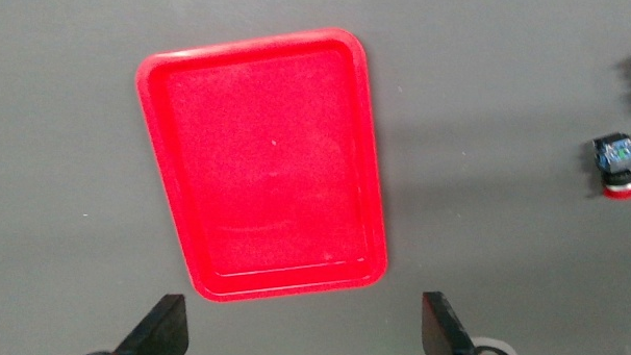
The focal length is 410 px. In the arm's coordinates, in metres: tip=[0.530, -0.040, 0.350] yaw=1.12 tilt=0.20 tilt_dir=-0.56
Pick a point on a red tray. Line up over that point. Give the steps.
Red tray: at (261, 130)
Where the gripper would land: (328, 137)
Offset right in the picture ≈ -0.083 m
Offset up in the picture ≈ 0.010 m
Picture right, in the arm's axes = (cos(yaw), sin(yaw)) = (cos(1.12), sin(1.12)) = (0.436, 0.900)
Picture up, in the arm's axes = (-sin(yaw), cos(yaw)) = (-0.900, 0.436)
Move = offset right · picture right + offset up · picture up = -0.083 · (0.436, 0.900) + 0.010 · (-0.900, 0.436) = (-0.045, -0.070) m
Goal = tip + move = (0.530, -0.040) + (-0.045, -0.070) = (0.485, -0.110) m
Length of the move = √((-0.045)² + (-0.070)²) = 0.083 m
Lined up before moving (within 0.02 m)? 0.083 ≥ 0.02, so no
